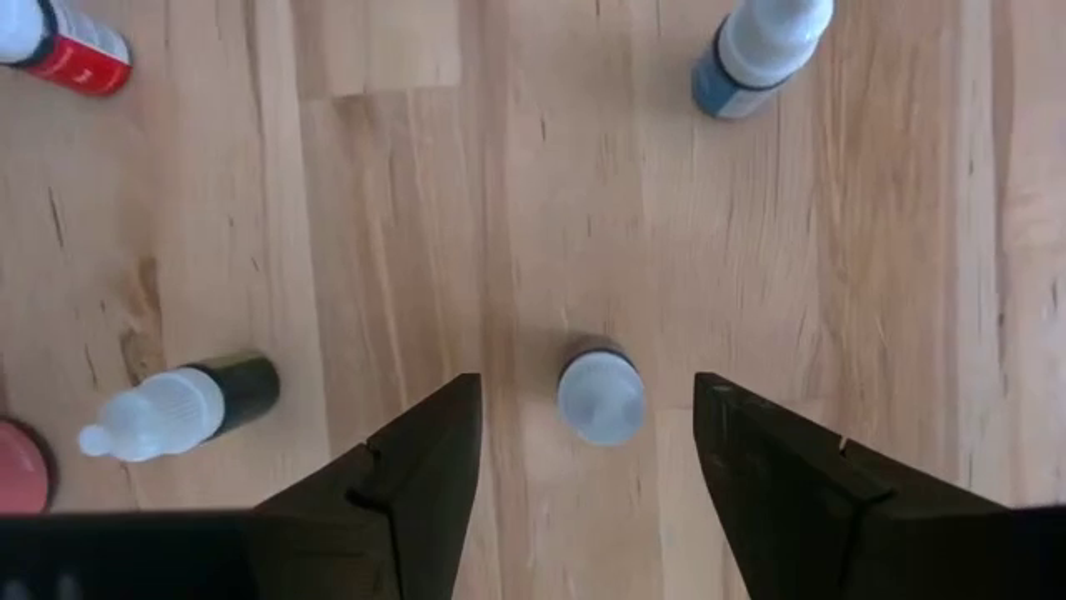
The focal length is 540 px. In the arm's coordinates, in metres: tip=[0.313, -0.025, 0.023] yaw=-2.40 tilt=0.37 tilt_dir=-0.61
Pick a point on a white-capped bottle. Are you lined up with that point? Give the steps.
White-capped bottle: at (768, 35)
Where the gripper would land: (593, 393)
Gap right in the image ≈ 0.032 m
Gap up in the image ≈ 0.067 m
Image right, in the arm's axes = (cos(yaw), sin(yaw)) = (cos(-2.40), sin(-2.40)) = (-0.737, -0.675)
Image up, in the arm's axes = (-sin(yaw), cos(yaw)) = (0.675, -0.737)
Move = gap right × image right + gap up × image up = 0.032 × (-0.737, -0.675) + 0.067 × (0.675, -0.737) = (0.022, -0.071) m
New position = tip + move = (0.313, -0.025) + (0.022, -0.071) = (0.335, -0.096) m
Distance to move = √(0.022² + (-0.071)²) = 0.074 m
Lined up (within 0.02 m)? 0.074 ≥ 0.02, so no
